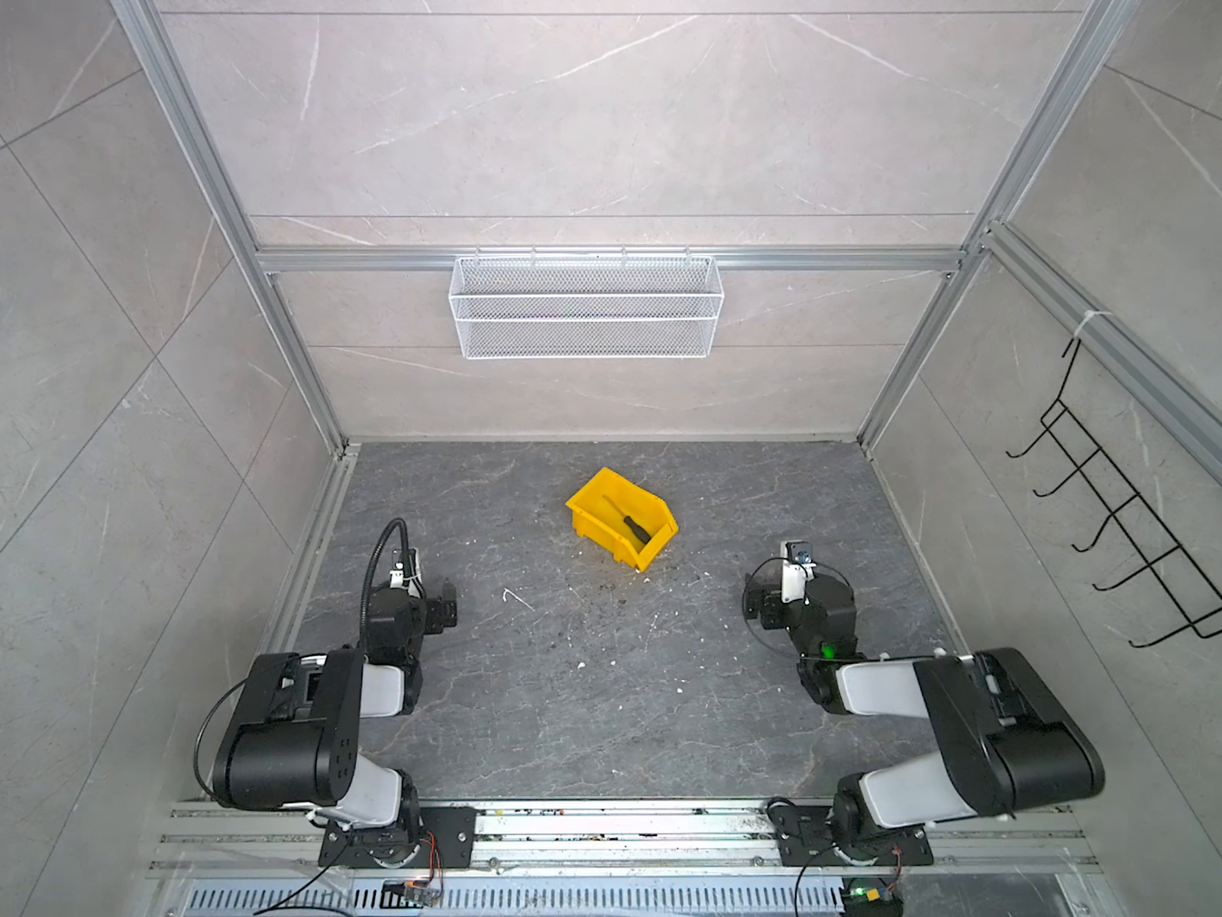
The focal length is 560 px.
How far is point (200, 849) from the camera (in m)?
0.742
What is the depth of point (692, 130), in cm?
80.5
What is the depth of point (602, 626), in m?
0.954
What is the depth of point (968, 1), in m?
0.709
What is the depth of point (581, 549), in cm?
105.0
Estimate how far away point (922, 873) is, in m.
0.725
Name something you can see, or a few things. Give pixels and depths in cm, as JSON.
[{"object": "black wire hook rack", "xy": [1205, 613], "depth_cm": 59.3}, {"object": "white wire mesh basket", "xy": [486, 293], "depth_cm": 94.2}]
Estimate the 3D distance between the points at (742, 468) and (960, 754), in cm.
77.1
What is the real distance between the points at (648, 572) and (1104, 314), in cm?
72.9
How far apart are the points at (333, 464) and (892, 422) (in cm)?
124.3
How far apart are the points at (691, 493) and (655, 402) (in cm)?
21.4
